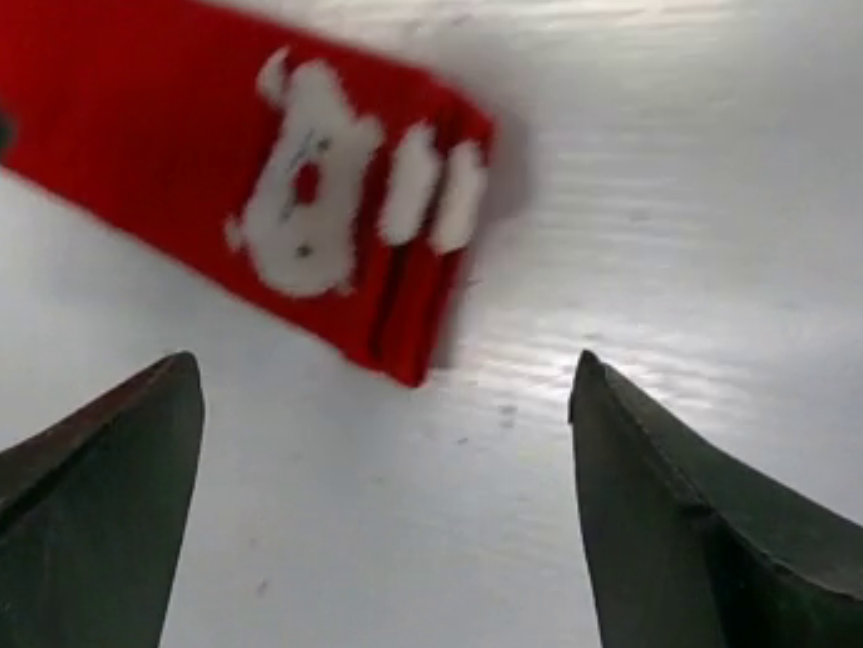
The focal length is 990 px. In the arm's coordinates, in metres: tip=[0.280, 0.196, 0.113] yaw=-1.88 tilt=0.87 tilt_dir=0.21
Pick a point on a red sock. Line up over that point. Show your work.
Red sock: pixel (301, 166)
Going straight down, the gripper lands at: (621, 280)
Error right in the image: about -0.086 m
Error up in the image: about 0.026 m
Image right, in the arm's axes = (cos(yaw), sin(yaw)) = (cos(-1.88), sin(-1.88)) = (-0.304, -0.953)
Image up, in the arm's axes = (-sin(yaw), cos(yaw)) = (0.953, -0.304)
Move = error right * image right + error up * image up = -0.086 * (-0.304, -0.953) + 0.026 * (0.953, -0.304) = (0.051, 0.074) m
Target = tip + move = (0.280, 0.196) + (0.051, 0.074) = (0.331, 0.270) m
Distance to move = sqrt(0.051^2 + 0.074^2) = 0.090 m
Already lined up (within 0.02 m)? 0.090 >= 0.02, so no
